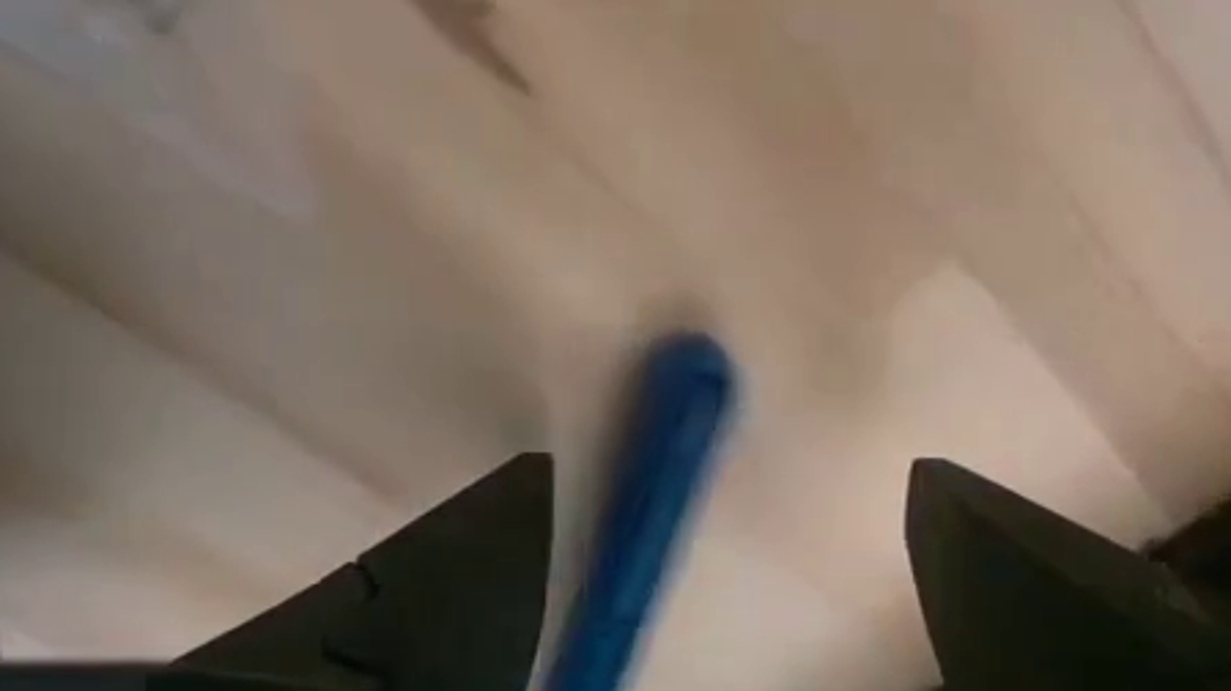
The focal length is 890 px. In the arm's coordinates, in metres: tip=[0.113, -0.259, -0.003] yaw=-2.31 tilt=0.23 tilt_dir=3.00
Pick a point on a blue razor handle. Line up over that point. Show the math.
Blue razor handle: at (631, 558)
Going straight down, the gripper lands at: (732, 433)
Error right in the picture ≈ -0.014 m
Error up in the picture ≈ -0.013 m
Picture right, in the arm's axes = (cos(yaw), sin(yaw)) = (cos(-2.31), sin(-2.31)) = (-0.674, -0.739)
Picture up, in the arm's axes = (-sin(yaw), cos(yaw)) = (0.739, -0.674)
Move = error right × picture right + error up × picture up = -0.014 × (-0.674, -0.739) + (-0.013) × (0.739, -0.674) = (0.000, 0.019) m
Target = tip + move = (0.113, -0.259) + (0.000, 0.019) = (0.113, -0.240) m
Distance to move = √(0.000² + 0.019²) = 0.019 m
Lined up before moving (within 0.02 m)? 0.019 < 0.02, so yes
